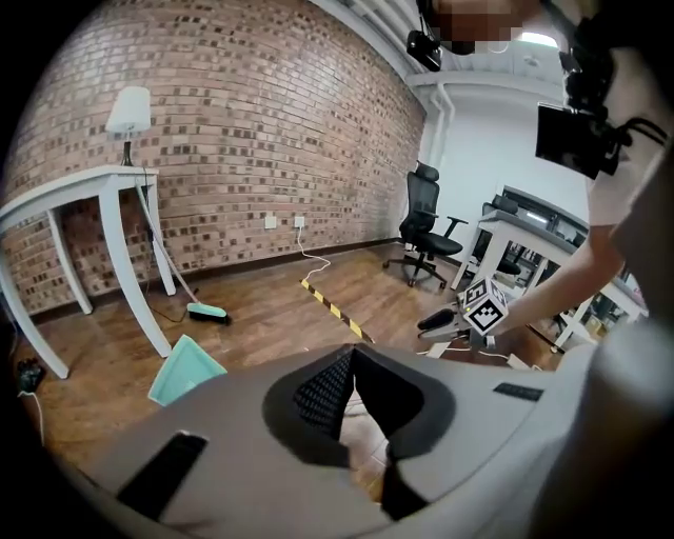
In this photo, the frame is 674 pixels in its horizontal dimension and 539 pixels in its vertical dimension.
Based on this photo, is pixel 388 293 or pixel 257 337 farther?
pixel 388 293

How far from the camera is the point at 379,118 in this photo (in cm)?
130.8

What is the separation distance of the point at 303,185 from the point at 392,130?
135.1 cm

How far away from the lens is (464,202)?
1.798 m

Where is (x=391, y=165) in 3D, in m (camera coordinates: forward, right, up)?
(1.773, 0.572, 1.248)

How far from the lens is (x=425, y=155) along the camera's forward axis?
2048mm

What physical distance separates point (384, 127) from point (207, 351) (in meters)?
2.348

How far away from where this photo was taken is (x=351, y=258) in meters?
1.696

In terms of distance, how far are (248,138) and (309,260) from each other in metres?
1.085

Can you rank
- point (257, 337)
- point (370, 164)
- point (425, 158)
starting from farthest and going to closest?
point (425, 158) > point (370, 164) > point (257, 337)

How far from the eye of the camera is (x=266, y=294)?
947 millimetres

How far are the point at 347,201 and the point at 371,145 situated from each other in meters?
0.662

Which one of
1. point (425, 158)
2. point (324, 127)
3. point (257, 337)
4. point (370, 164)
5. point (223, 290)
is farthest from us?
point (425, 158)

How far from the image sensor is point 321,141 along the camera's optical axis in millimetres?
1074

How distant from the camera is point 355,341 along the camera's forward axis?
0.749 m

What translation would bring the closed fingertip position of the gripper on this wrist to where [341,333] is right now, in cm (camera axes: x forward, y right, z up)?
(67.7, -2.8, -30.3)

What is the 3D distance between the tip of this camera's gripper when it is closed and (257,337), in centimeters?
74.6

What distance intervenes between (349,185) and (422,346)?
4.848ft

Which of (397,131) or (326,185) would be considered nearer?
(326,185)

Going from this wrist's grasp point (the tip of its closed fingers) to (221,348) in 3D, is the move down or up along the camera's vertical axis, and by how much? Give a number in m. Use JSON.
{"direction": "down", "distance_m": 0.317}

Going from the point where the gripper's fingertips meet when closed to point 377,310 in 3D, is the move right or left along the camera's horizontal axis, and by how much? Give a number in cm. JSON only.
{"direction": "right", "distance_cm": 20.0}

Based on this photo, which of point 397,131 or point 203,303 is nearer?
point 203,303

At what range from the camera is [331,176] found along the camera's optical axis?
128.7 centimetres

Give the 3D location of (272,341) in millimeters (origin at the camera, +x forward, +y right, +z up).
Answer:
(657, -340, -358)

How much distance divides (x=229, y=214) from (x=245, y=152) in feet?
1.347

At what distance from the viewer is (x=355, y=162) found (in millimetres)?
1391

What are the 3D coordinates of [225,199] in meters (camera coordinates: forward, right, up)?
(0.819, -0.753, 0.411)
